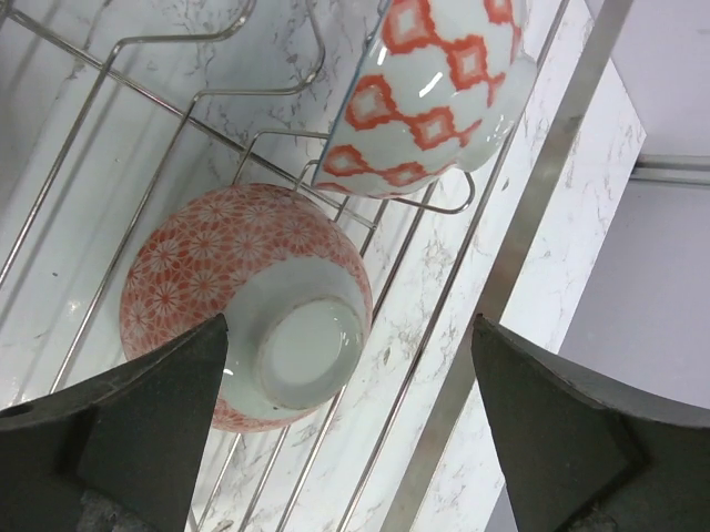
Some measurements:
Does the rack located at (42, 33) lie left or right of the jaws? Left.
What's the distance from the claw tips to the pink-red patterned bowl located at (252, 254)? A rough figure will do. 2 in.
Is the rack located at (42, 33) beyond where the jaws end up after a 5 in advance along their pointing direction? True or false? False.
